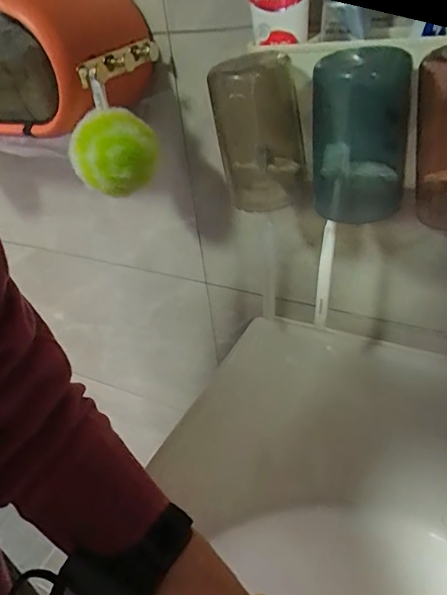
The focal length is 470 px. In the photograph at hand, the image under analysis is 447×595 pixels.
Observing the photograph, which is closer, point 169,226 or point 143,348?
point 169,226

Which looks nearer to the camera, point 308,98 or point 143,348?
point 308,98

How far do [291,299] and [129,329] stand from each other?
0.330 metres

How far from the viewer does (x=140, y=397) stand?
0.895 metres

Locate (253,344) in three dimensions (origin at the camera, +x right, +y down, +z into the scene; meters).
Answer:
(0.044, 0.068, 0.674)

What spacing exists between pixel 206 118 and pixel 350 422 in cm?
44.3

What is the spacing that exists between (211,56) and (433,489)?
22.71 inches

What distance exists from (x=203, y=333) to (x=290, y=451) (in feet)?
0.762

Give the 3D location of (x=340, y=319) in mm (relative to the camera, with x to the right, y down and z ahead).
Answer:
(143, 28, 574)

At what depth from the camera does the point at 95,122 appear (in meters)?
0.418

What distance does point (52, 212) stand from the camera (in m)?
0.706

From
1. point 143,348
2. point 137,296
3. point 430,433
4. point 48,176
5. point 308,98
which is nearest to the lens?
point 308,98

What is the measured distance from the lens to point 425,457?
1.999 ft

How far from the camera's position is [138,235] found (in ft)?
2.117

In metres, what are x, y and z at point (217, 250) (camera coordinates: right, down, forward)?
(-0.008, -0.060, 0.592)

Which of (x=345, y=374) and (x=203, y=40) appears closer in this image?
(x=203, y=40)

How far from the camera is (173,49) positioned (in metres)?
0.476

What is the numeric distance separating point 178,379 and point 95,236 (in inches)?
11.18

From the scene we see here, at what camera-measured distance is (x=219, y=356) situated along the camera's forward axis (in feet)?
2.328

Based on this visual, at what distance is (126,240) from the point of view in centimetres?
66.4

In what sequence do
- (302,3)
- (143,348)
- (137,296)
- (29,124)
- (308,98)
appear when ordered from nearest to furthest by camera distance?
1. (308,98)
2. (302,3)
3. (29,124)
4. (137,296)
5. (143,348)

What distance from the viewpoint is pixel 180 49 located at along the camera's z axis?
0.468 meters

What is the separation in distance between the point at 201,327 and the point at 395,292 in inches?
11.63
